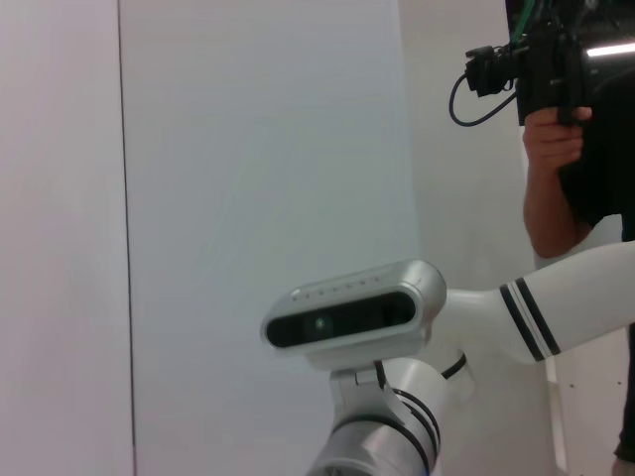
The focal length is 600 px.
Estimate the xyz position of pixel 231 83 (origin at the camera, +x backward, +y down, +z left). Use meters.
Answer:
(-0.854, -0.222, 0.112)

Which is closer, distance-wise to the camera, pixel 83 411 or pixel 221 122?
pixel 83 411

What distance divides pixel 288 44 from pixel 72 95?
0.303 meters

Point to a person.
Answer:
[571,149]

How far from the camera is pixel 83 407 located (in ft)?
2.245

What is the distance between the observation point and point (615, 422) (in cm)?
174.5

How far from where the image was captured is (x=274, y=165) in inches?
32.74

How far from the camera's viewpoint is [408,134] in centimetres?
84.0

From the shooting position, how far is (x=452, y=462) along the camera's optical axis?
1513 mm

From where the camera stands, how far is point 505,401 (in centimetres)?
166.5

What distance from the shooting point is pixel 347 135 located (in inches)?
32.84

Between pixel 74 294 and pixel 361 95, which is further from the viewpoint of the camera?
pixel 361 95

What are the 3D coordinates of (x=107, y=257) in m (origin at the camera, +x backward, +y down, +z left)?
(-0.772, 0.021, 0.258)

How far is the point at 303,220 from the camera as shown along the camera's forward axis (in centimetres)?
81.7

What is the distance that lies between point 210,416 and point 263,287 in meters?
0.178

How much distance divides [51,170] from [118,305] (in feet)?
0.667

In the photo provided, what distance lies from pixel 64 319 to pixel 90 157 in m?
0.211

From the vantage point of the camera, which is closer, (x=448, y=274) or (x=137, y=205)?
(x=137, y=205)
